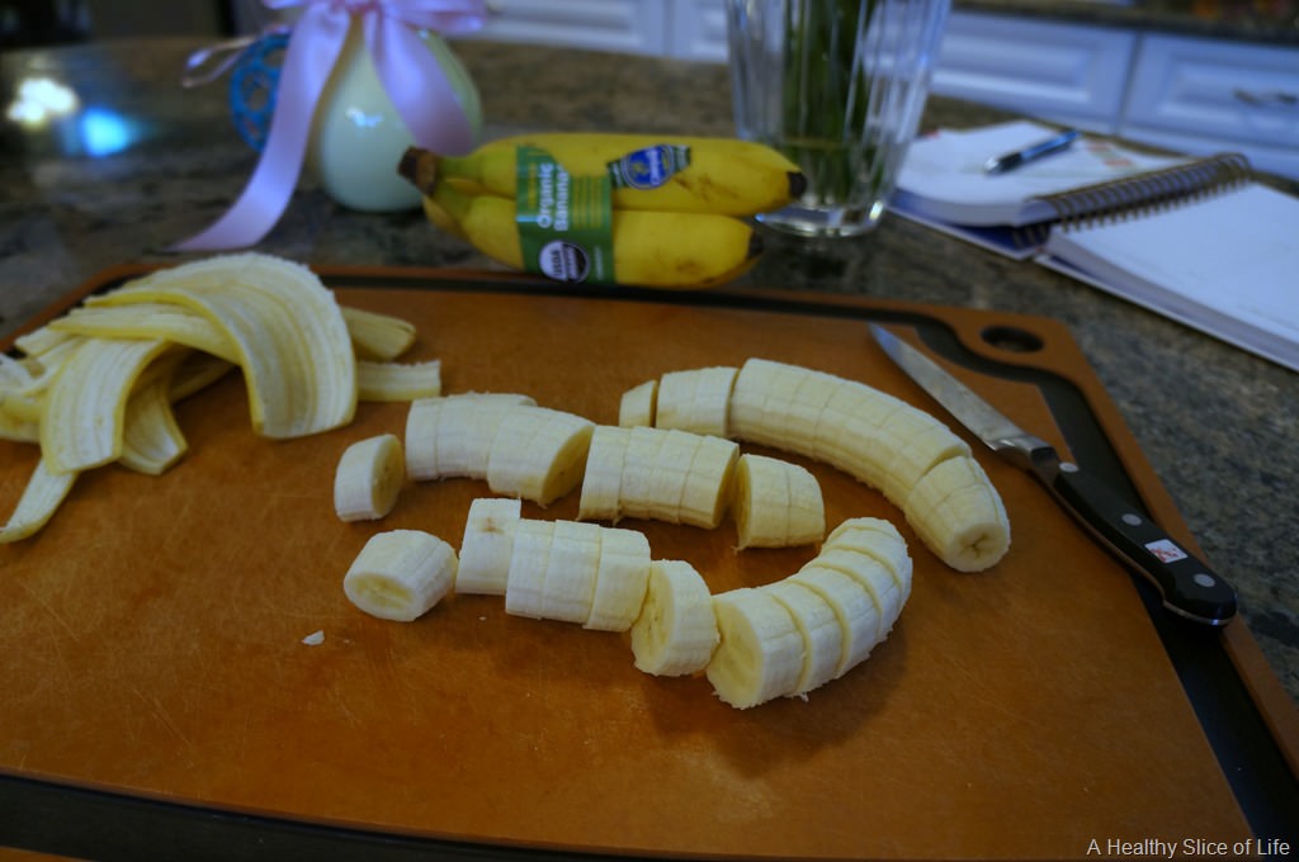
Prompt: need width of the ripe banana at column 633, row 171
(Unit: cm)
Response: About 3.2 cm.

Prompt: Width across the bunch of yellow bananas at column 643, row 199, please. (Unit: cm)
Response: About 6.5 cm.

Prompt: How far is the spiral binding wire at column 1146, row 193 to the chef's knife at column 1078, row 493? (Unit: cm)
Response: About 25.4 cm.

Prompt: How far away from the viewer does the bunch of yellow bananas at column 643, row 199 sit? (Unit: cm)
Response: About 56.2 cm.

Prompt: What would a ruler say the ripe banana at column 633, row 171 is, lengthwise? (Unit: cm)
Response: About 18.1 cm.

